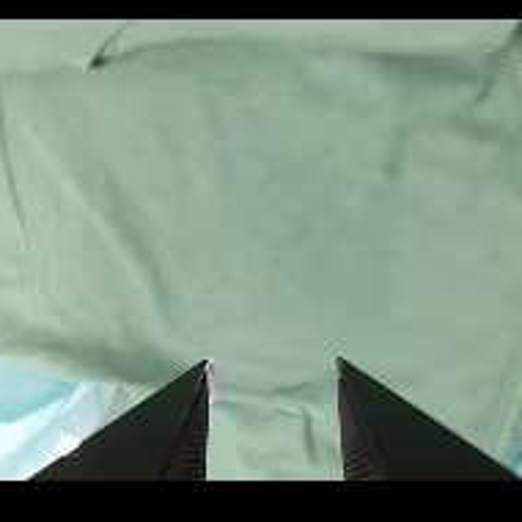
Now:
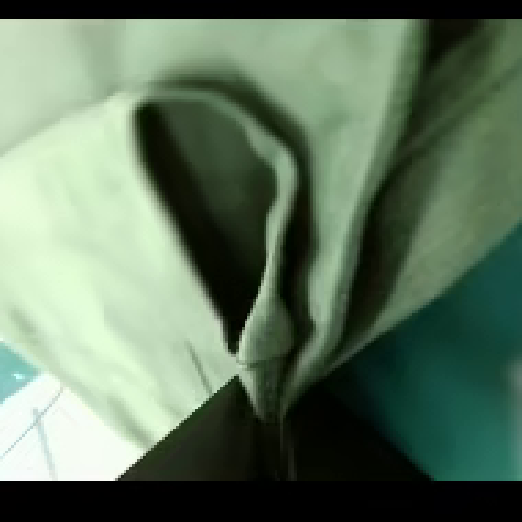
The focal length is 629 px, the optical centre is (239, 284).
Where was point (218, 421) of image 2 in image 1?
on the gripper
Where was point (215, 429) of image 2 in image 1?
on the gripper
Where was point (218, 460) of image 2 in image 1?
on the gripper
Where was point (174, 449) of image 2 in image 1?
on the gripper
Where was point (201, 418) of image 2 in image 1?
on the gripper
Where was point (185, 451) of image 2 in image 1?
on the gripper
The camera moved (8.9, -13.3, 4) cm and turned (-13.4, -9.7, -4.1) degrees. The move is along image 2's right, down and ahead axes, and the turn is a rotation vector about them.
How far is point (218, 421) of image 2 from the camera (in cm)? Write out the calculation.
Match in image 1: it moves with the camera, so can't triangulate
Estimated depth ≈ 12.6 cm
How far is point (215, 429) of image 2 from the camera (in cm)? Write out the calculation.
Match in image 1: it moves with the camera, so can't triangulate
Estimated depth ≈ 12.2 cm
